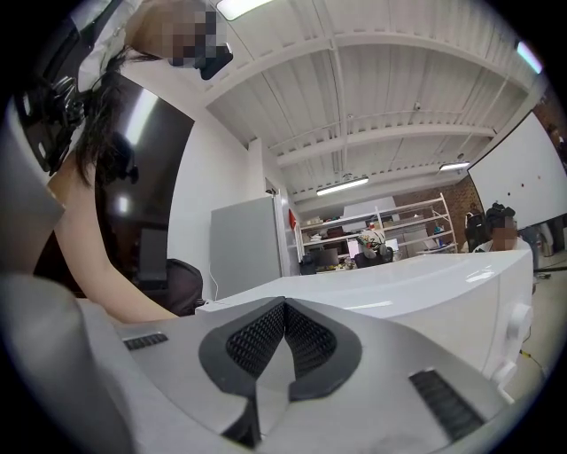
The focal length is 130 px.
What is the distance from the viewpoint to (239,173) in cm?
153.3

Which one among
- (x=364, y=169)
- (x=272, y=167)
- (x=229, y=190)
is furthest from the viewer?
(x=364, y=169)

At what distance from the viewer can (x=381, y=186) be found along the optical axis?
10.407 ft

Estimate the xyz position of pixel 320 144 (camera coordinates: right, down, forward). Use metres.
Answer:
(0.606, -1.458, 2.039)

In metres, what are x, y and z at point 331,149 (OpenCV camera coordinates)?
(0.784, -1.333, 1.987)

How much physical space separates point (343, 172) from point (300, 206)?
61.84 inches

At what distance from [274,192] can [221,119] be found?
127.2cm

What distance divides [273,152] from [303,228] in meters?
1.902

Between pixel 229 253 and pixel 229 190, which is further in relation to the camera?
pixel 229 190

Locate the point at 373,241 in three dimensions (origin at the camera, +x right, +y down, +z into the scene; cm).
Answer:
(106.9, 15.6, 144.4)

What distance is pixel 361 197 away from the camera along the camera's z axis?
3357 mm

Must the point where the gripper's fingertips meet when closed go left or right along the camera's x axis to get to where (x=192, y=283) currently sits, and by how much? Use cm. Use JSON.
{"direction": "left", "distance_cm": 39.4}

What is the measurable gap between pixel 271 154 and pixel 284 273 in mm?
2052

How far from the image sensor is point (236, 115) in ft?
4.578

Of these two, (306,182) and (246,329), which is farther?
(306,182)

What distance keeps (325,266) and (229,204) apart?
240.3cm

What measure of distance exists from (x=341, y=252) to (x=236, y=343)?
3930 millimetres

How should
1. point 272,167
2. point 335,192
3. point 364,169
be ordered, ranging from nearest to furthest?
point 272,167, point 364,169, point 335,192

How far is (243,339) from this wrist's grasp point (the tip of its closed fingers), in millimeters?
46

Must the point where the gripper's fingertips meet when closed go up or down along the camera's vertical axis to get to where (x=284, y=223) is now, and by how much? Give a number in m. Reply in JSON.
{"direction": "up", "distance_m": 0.082}

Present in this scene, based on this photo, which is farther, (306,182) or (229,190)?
(306,182)

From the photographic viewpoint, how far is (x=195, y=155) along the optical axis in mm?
932

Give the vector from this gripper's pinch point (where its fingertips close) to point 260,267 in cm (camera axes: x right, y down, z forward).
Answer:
(-13.7, 17.7, 66.6)

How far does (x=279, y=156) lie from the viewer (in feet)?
7.502

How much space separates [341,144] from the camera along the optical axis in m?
1.898

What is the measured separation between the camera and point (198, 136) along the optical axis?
0.963 m

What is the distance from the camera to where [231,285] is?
807 mm
